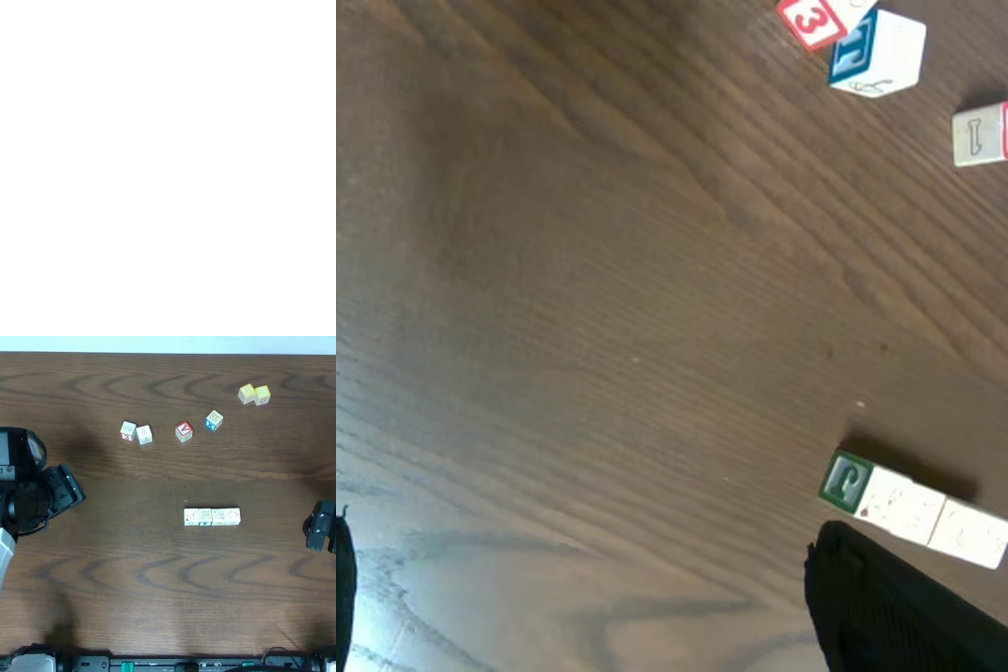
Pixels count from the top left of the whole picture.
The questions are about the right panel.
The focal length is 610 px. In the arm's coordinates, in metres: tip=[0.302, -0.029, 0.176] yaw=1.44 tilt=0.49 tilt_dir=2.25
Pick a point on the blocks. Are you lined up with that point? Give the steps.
Blocks: at (915, 509)
Going straight down, the gripper lands at: (437, 368)
Error right in the picture: about 0.250 m
Error up in the picture: about -0.083 m
Picture right, in the arm's axes = (cos(yaw), sin(yaw)) = (cos(1.44), sin(1.44)) = (0.130, 0.991)
Picture up, in the arm's axes = (-sin(yaw), cos(yaw)) = (-0.991, 0.130)
Move = error right * picture right + error up * picture up = 0.250 * (0.130, 0.991) + (-0.083) * (-0.991, 0.130) = (0.115, 0.237) m
Target = tip + move = (0.302, -0.029) + (0.115, 0.237) = (0.417, 0.208) m
Distance to move = sqrt(0.115^2 + 0.237^2) = 0.263 m
Lined up (within 0.02 m)? 0.263 >= 0.02, so no
